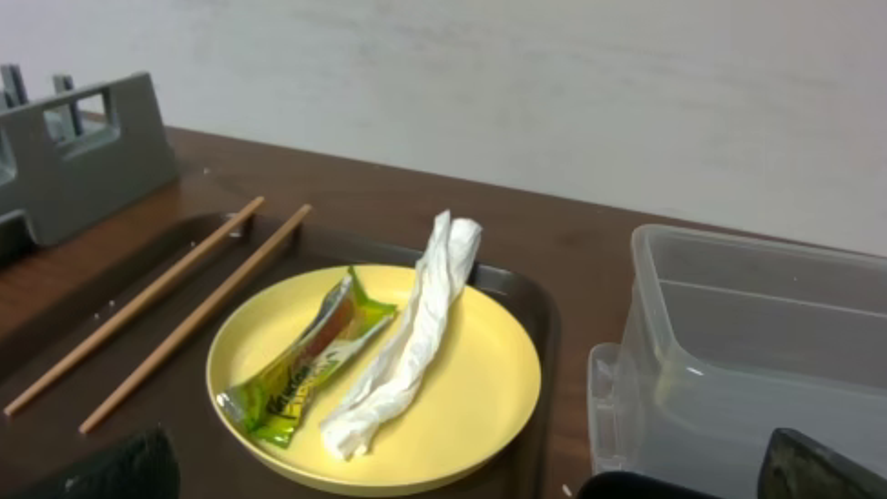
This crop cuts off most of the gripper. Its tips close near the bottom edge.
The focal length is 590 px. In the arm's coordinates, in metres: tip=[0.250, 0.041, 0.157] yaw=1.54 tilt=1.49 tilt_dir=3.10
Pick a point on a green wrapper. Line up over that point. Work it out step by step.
Green wrapper: at (261, 403)
Where the gripper would land: below the picture
Gap right in the picture ≈ -0.092 m
Gap up in the picture ≈ 0.159 m
Picture right, in the arm's axes = (cos(yaw), sin(yaw)) = (cos(1.54), sin(1.54)) = (0.031, 1.000)
Picture up, in the arm's axes = (-sin(yaw), cos(yaw)) = (-1.000, 0.031)
Move = gap right × picture right + gap up × picture up = -0.092 × (0.031, 1.000) + 0.159 × (-1.000, 0.031) = (-0.162, -0.087) m
Target = tip + move = (0.250, 0.041) + (-0.162, -0.087) = (0.088, -0.046) m
Distance to move = √((-0.162)² + (-0.087)²) = 0.184 m
Lined up before the move (within 0.02 m)? 0.184 ≥ 0.02, so no
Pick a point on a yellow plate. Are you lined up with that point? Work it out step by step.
Yellow plate: at (468, 414)
Where the gripper would land: below the picture
Gap right in the picture ≈ 0.014 m
Gap up in the picture ≈ 0.180 m
Picture right, in the arm's axes = (cos(yaw), sin(yaw)) = (cos(1.54), sin(1.54)) = (0.031, 1.000)
Picture up, in the arm's axes = (-sin(yaw), cos(yaw)) = (-1.000, 0.031)
Move = gap right × picture right + gap up × picture up = 0.014 × (0.031, 1.000) + 0.180 × (-1.000, 0.031) = (-0.180, 0.020) m
Target = tip + move = (0.250, 0.041) + (-0.180, 0.020) = (0.070, 0.061) m
Distance to move = √((-0.180)² + 0.020²) = 0.181 m
Lined up (within 0.02 m)? 0.181 ≥ 0.02, so no
